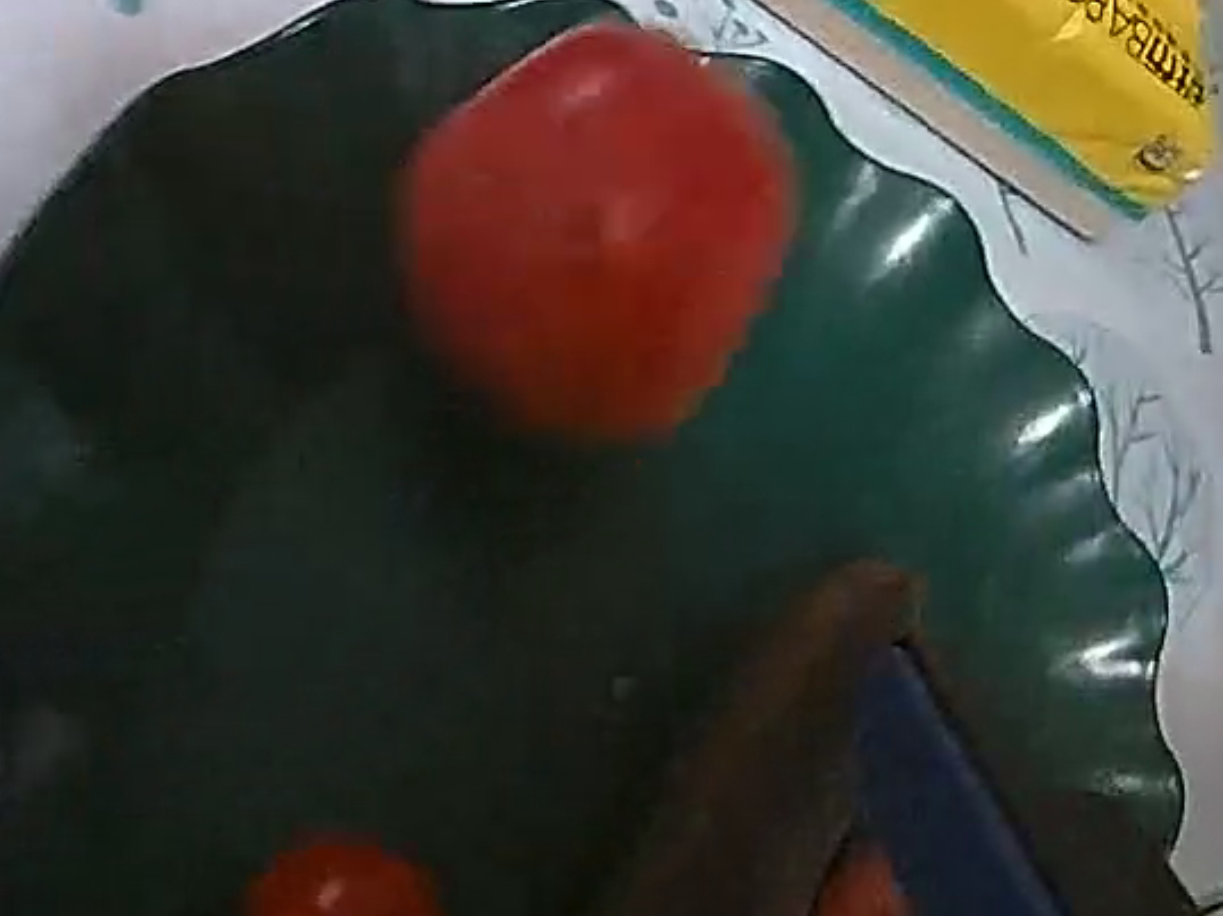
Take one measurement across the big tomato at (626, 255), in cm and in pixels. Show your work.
Real size ≈ 5.4 cm
Edge pixels: (469, 98), (731, 360)
Apparent size = sqrt((731 - 469)^2 + (360 - 98)^2) = 371 px
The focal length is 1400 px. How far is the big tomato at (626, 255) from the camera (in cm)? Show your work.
Distance = focal length * real size / apparent size = 1400 * 5.4 / 371 = 20.4 cm
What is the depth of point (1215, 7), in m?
0.445
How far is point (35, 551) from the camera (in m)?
0.186
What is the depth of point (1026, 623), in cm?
26.1
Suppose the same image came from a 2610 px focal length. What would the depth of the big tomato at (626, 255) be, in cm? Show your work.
Distance = focal length * real size / apparent size = 2610 * 5.4 / 371 = 38.0 cm
